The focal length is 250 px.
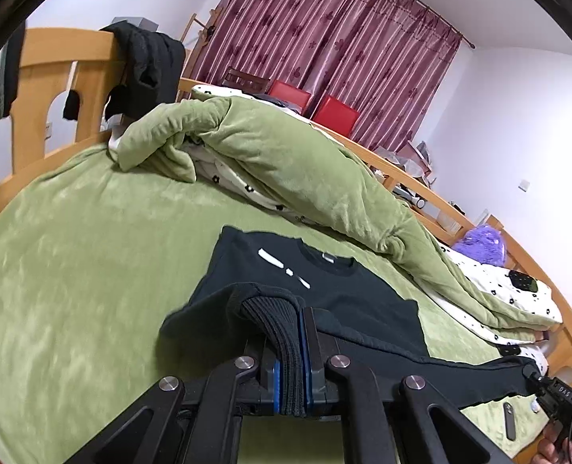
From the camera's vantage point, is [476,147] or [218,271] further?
[476,147]

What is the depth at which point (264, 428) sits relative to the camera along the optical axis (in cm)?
23.1

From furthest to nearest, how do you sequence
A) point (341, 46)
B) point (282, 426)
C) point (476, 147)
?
point (341, 46) → point (476, 147) → point (282, 426)

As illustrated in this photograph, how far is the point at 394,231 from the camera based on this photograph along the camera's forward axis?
784 millimetres

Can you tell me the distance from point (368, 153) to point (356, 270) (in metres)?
0.660

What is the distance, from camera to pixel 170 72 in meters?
0.653

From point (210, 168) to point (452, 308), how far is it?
0.940 metres

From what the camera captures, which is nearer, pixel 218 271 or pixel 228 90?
pixel 218 271

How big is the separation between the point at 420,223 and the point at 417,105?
6.627 ft

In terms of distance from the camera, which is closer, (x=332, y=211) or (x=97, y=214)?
(x=97, y=214)

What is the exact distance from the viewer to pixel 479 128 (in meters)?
1.569

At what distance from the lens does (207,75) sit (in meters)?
1.914

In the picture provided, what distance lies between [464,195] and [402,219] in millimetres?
1359

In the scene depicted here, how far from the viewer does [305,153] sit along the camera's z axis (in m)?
0.643

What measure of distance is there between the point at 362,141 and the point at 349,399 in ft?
8.547

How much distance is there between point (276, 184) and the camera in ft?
2.122

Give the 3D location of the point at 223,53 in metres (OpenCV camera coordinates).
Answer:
(-0.584, -1.701, 1.813)

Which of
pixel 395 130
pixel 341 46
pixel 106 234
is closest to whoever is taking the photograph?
pixel 106 234

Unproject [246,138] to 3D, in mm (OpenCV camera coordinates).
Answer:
(-102, -246, 607)

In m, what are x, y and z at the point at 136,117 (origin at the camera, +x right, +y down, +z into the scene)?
(-0.467, -0.371, 0.607)

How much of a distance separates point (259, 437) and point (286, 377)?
0.244 m

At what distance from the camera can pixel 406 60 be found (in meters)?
1.819

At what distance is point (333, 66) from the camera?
1.891 m
